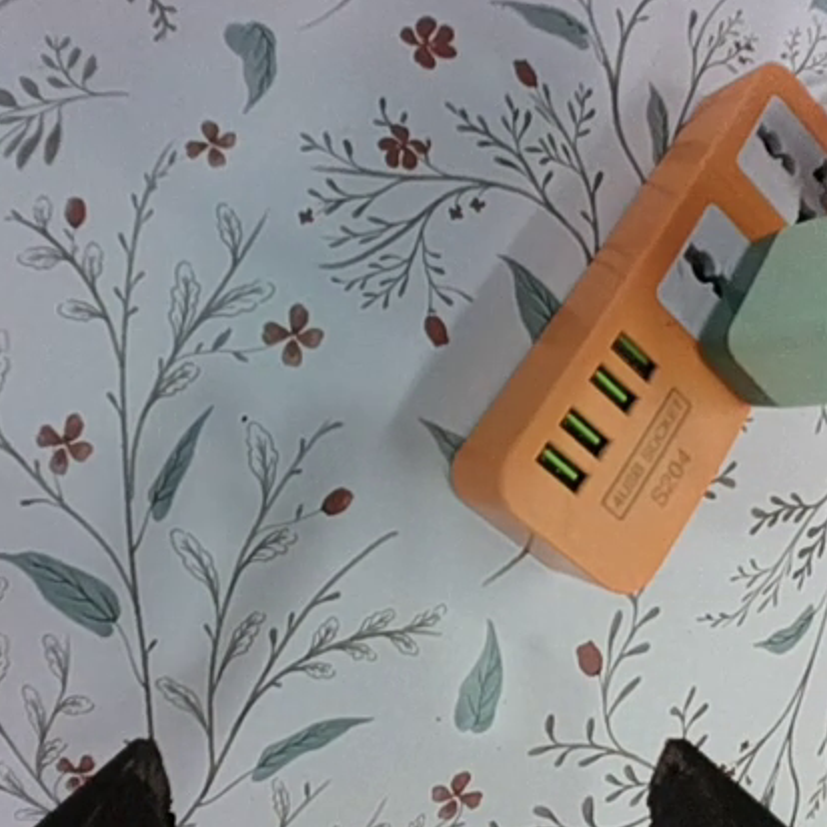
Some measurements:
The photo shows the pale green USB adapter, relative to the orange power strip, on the right.
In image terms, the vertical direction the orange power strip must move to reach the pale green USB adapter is up.
